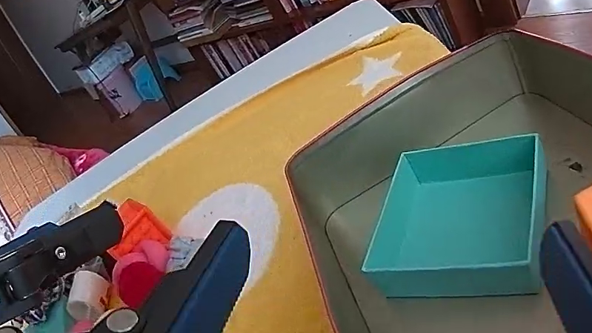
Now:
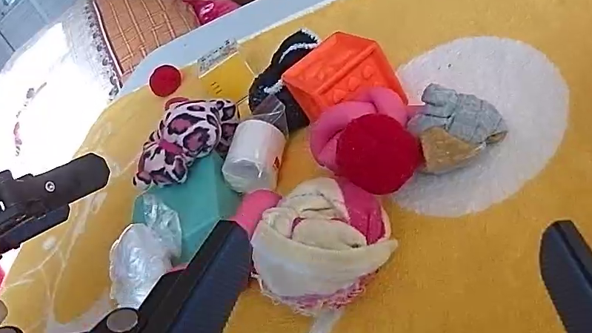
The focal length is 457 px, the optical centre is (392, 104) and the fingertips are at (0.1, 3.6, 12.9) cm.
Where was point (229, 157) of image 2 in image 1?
[69, 299]
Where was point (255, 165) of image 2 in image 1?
[86, 304]
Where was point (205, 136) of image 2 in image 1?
[54, 285]
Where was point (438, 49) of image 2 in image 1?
[206, 199]
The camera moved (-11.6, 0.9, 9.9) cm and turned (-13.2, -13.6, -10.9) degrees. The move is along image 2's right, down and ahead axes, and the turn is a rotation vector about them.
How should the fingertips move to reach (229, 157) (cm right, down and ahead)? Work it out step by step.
Match in image 1: (69, 299)
Lens distortion: too large to triangulate
Depth ≈ 28.4 cm
Right of the camera ≈ -10.7 cm
Down from the camera ≈ 3.4 cm
Offset = (right, down, depth) - fingertips = (-10.7, 3.4, 28.4) - (0.1, 3.6, 12.9) = (-10.8, -0.2, 15.5) cm
Would the fingertips close on that exact spot? no
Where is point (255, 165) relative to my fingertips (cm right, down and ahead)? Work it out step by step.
Match in image 1: (86, 304)
Lens distortion: too large to triangulate
Depth ≈ 27.8 cm
Right of the camera ≈ -8.6 cm
Down from the camera ≈ 3.8 cm
Offset = (right, down, depth) - fingertips = (-8.6, 3.8, 27.8) - (0.1, 3.6, 12.9) = (-8.7, 0.2, 14.9) cm
Would the fingertips close on that exact spot? no
